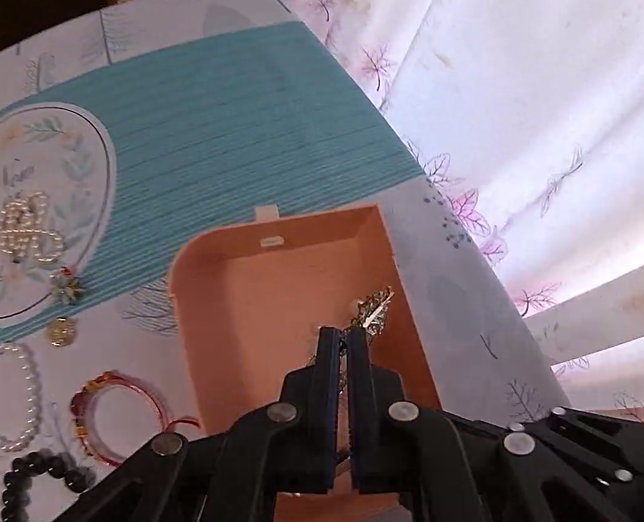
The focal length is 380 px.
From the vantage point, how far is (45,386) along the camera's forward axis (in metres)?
0.19

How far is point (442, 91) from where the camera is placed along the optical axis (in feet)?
1.19

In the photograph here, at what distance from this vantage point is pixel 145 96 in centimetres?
28.6

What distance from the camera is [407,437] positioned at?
0.07m

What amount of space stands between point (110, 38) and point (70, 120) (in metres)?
0.12

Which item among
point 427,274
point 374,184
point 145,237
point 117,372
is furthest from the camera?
point 374,184

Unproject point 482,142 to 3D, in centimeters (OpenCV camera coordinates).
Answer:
(18.0, -13.3, 37.9)

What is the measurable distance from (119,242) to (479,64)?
357 millimetres

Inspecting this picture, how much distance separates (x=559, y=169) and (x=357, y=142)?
0.20m

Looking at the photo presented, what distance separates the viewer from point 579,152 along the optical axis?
27.4 cm

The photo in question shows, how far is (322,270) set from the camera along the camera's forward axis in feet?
0.85

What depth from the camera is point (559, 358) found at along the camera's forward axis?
30.4 cm

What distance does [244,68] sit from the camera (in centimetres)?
32.0

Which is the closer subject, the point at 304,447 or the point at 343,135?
the point at 304,447

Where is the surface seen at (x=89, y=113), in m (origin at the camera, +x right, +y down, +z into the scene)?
(-0.211, -0.126, 0.268)

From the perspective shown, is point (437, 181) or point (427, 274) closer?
point (427, 274)

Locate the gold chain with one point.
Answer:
[375, 310]

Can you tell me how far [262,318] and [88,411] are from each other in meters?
0.14

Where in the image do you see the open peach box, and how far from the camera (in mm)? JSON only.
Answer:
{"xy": [257, 316], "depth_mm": 237}
